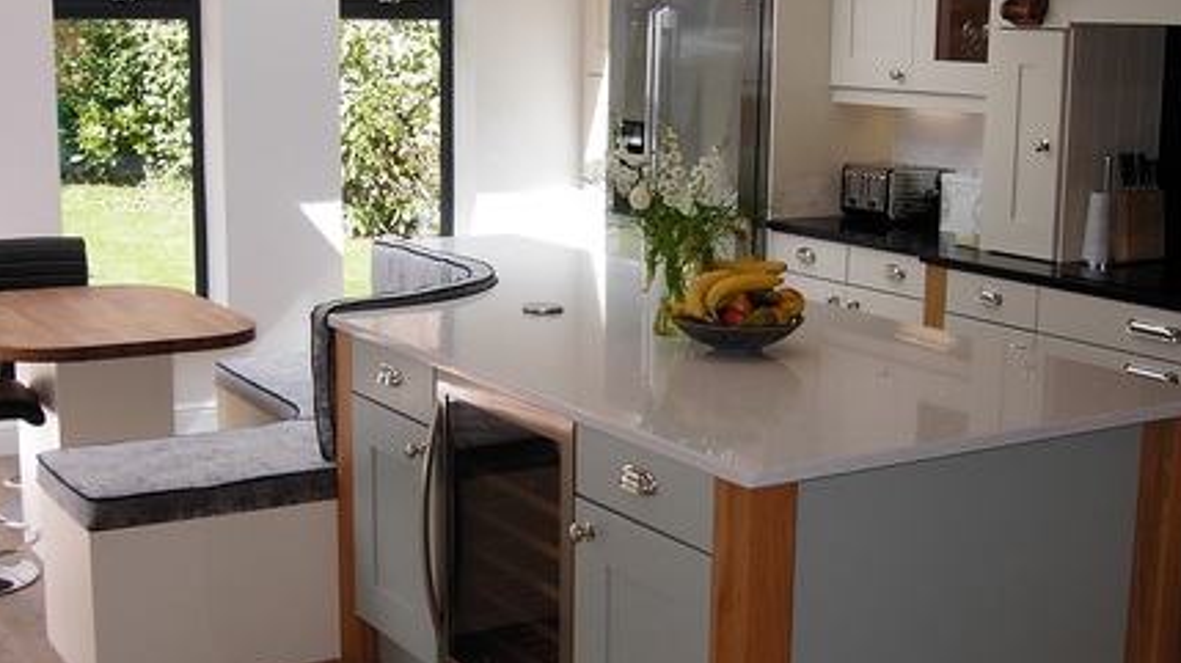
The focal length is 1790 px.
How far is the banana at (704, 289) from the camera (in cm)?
395.2
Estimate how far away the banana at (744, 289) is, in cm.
392.2
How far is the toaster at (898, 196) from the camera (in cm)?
642.6
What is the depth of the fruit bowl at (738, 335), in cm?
393.2
